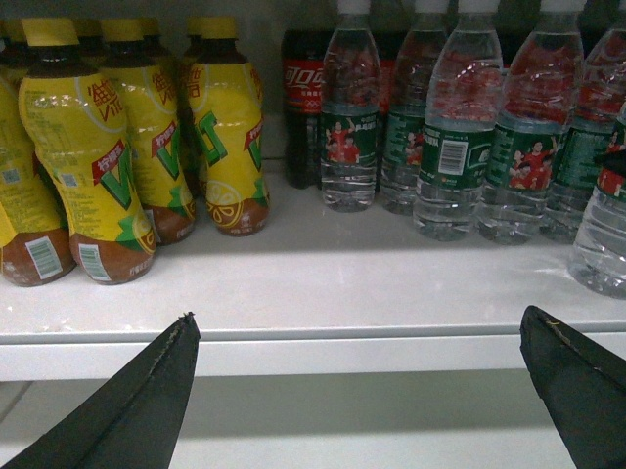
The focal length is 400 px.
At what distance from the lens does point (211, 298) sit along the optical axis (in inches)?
13.24

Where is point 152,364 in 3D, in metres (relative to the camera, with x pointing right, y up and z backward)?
(-0.034, -0.024, -0.079)

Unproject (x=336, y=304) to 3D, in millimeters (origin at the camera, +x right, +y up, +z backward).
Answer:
(11, -49, -329)

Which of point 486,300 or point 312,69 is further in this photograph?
point 312,69

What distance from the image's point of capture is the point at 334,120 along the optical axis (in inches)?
16.36

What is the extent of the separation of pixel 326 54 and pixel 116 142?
0.743 feet

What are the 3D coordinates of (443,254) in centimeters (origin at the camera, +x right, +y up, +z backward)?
(12.0, -0.9, -39.6)

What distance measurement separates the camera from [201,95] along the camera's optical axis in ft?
1.12

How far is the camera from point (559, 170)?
382mm

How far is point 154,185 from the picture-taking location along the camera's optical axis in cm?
35.8

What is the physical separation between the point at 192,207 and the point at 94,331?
15.6 centimetres

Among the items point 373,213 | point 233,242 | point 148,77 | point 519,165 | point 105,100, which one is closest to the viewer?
point 105,100

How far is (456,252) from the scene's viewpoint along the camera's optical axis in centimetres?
39.7

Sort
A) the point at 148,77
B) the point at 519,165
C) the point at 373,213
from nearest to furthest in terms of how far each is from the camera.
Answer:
the point at 148,77
the point at 519,165
the point at 373,213

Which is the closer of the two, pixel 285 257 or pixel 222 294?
pixel 222 294

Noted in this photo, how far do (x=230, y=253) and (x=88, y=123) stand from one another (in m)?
0.17

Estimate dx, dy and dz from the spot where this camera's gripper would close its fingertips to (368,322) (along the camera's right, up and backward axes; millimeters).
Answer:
(26, -38, -209)

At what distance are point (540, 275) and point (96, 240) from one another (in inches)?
15.22

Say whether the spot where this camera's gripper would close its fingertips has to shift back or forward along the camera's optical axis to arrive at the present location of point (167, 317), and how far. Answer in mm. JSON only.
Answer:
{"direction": "forward", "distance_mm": 217}

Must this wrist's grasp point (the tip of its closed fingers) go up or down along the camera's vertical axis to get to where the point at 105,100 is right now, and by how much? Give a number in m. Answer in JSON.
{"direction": "up", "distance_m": 0.126}

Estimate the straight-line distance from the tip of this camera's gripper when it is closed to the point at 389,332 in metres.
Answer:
0.21

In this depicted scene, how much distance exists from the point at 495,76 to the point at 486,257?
167mm

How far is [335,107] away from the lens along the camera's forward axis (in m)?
0.41

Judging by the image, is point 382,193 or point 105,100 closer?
point 105,100

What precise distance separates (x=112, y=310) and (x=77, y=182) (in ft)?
0.35

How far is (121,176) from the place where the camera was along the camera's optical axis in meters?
0.30

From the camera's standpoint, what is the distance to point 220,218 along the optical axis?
1.323 ft
